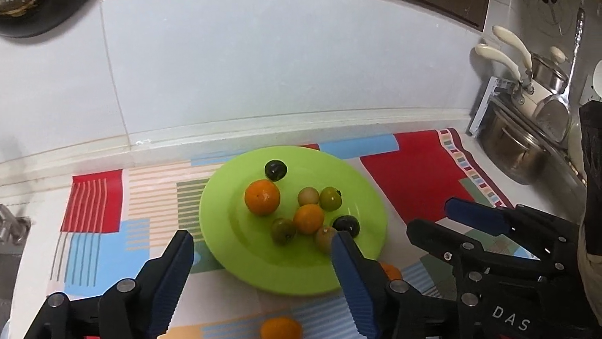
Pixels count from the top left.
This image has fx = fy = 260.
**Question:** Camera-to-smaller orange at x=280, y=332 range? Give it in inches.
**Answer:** 7.1 inches

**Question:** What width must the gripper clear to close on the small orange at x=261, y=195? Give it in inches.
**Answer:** 1.6 inches

